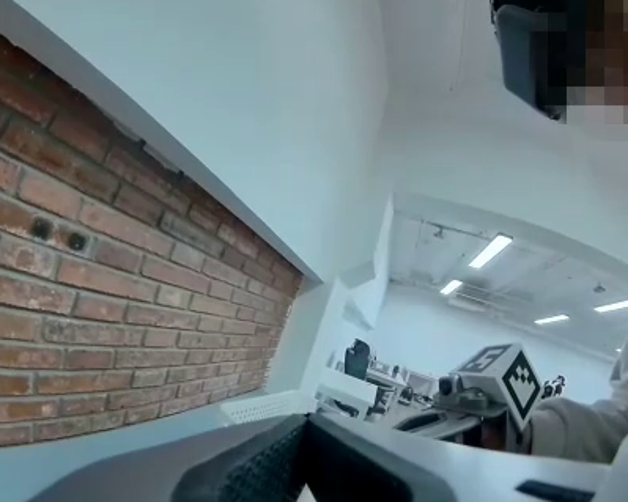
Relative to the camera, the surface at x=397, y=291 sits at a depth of 666.5 centimetres.
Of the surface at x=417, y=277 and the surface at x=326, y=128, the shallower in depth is the surface at x=326, y=128.
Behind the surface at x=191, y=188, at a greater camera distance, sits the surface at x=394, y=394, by 255.8 centimetres.
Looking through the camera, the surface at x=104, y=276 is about 39.7 centimetres away.
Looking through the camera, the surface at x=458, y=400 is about 19.0 centimetres away.
